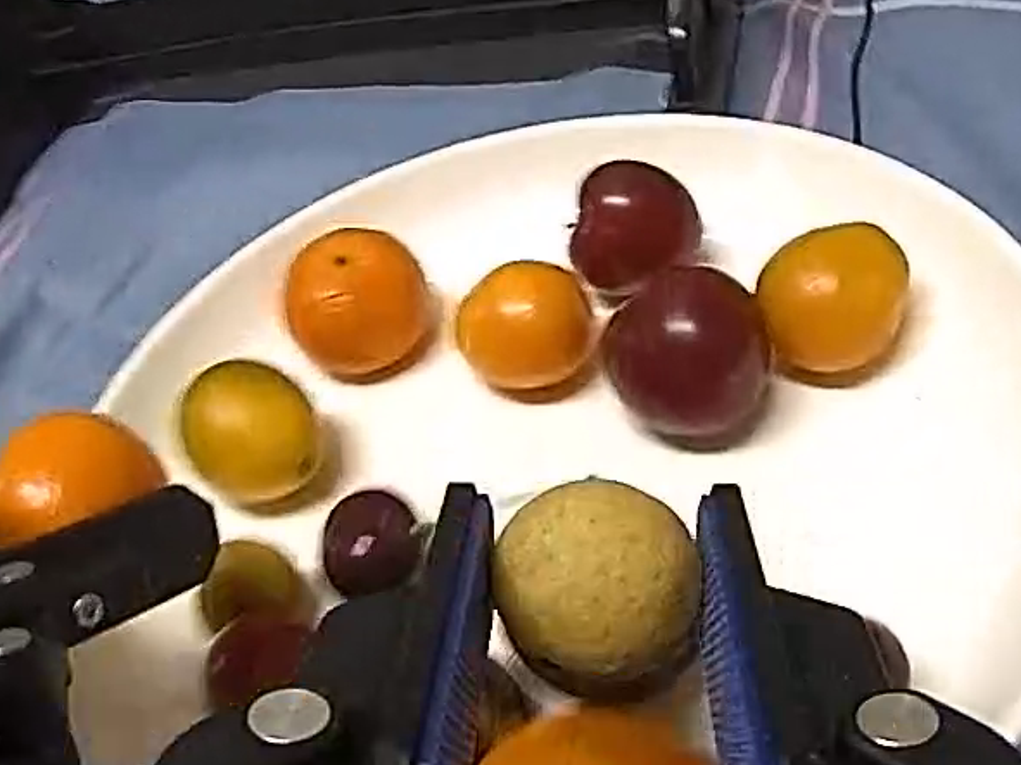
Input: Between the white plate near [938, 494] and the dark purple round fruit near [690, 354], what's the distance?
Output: 6.8 cm
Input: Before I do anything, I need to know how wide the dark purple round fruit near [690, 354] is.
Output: 4.0 cm
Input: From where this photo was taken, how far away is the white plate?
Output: 23.5 cm
